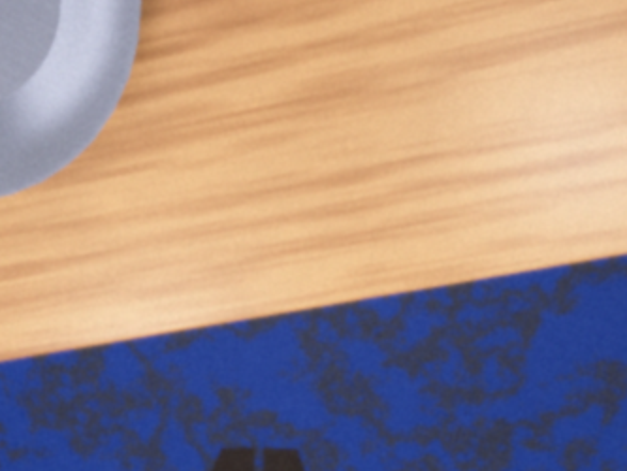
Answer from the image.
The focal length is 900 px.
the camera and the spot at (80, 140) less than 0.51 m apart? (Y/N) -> Y
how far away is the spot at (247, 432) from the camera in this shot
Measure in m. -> The depth is 1.165 m.
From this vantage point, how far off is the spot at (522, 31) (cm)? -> About 35.3 cm.
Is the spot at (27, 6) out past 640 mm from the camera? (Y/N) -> N
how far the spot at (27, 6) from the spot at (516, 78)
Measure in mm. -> Roughly 194 mm in a straight line.
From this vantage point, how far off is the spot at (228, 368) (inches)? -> 44.8 in or so.
